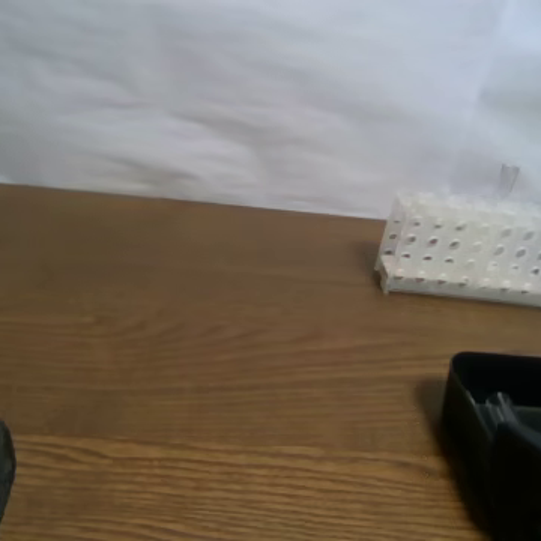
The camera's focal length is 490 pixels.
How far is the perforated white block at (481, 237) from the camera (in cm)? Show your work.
Physical size ≈ 9.9 cm
Opposite edges: (475, 298), (485, 199)
Apparent size = √((485 - 475)² + (298 - 199)²) = 100 px
Distance from the camera = focal length × physical size / apparent size = 490 × 9.9 / 100 = 48.5 cm
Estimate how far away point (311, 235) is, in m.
0.584
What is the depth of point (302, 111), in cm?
57.7
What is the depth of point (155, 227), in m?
0.555
